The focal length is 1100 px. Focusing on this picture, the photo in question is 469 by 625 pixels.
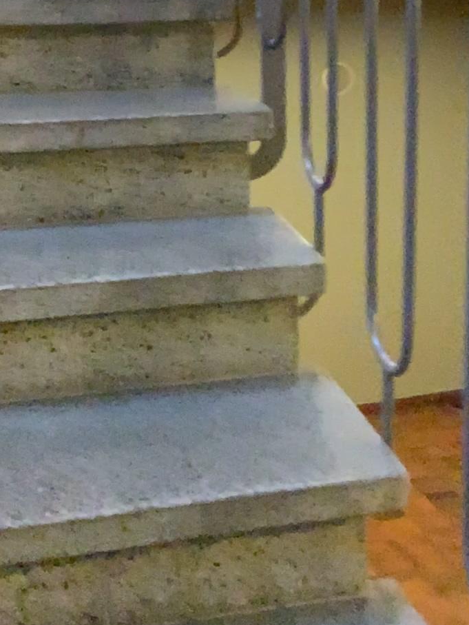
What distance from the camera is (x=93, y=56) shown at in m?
1.92

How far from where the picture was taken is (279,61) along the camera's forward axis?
174cm

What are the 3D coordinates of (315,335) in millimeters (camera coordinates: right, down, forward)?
(111, 31, 1503)

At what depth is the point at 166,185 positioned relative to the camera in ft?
5.62

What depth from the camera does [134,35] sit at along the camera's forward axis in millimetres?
1920

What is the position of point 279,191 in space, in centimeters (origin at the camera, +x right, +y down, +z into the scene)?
(7, -20, 178)

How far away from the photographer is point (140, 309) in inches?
57.0

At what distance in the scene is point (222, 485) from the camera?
1220 mm

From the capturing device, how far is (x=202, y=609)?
4.18 feet

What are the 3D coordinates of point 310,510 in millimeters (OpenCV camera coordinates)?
(85, 219, 1240)

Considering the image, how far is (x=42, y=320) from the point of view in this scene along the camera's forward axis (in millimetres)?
1430

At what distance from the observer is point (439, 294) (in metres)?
1.32
